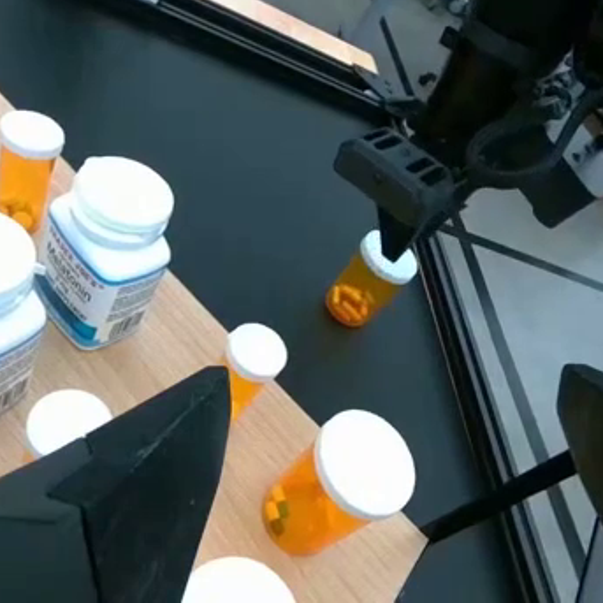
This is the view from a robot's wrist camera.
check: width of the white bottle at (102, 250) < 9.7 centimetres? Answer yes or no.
Yes.
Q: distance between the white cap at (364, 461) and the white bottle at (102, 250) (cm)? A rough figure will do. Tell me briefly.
~14 centimetres
